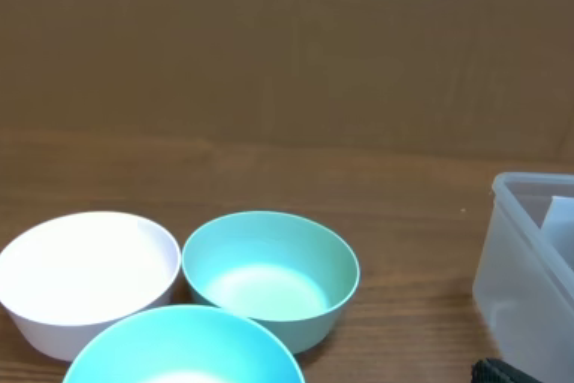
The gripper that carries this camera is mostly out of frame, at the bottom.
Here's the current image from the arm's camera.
1. Hey, is the green cup @ (271, 267) within 15 in of your fingertips right now?
yes
